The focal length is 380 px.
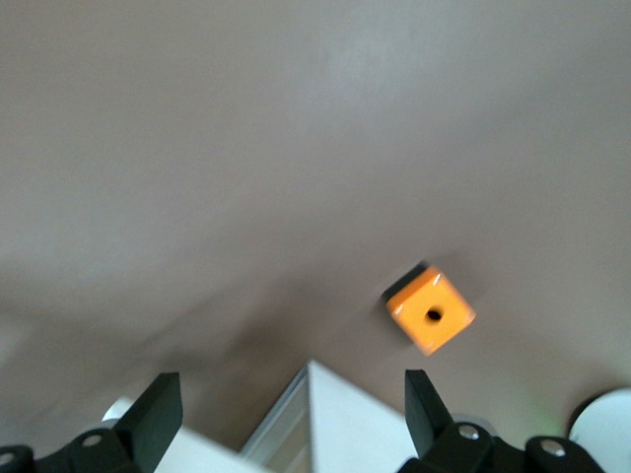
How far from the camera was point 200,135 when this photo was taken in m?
0.474

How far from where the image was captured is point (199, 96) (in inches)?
18.23

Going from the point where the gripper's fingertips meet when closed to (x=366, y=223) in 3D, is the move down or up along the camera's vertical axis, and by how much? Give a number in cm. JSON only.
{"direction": "up", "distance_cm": 7.9}

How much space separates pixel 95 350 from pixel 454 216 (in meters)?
0.529

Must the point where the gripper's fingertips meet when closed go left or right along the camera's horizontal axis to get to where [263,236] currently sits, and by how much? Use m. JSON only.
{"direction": "left", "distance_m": 0.061}

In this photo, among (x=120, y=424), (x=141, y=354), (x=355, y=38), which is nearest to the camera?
(x=120, y=424)

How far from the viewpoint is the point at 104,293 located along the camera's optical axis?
0.514 meters

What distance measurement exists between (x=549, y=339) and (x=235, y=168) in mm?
508

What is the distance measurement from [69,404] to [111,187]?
329 millimetres

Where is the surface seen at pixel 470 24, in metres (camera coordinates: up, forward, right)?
(0.258, 0.455, 0.184)

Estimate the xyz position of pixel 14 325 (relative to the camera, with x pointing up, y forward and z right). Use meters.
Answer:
(-0.120, 0.519, -0.417)

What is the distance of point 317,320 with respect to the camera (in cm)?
53.4

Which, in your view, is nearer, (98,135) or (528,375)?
(98,135)

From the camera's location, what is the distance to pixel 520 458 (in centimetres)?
9.9

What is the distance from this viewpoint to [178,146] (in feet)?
1.560

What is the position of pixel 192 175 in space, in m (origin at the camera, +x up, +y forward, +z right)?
(0.079, 0.484, -0.159)

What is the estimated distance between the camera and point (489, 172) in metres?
0.495

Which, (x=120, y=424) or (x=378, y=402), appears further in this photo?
(x=378, y=402)

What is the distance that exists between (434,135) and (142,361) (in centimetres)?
50.4

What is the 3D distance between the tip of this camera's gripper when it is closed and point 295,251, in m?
0.350

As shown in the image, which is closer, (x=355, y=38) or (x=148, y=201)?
(x=355, y=38)

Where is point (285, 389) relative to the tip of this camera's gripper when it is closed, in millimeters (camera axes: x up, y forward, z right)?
(-162, 391, -37)

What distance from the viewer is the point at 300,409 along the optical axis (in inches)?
19.26

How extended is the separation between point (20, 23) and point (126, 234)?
267 mm

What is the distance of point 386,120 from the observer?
0.477 metres

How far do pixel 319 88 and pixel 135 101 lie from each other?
225mm

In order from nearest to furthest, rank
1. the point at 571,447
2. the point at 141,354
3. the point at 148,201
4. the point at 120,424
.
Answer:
the point at 571,447 → the point at 120,424 → the point at 148,201 → the point at 141,354
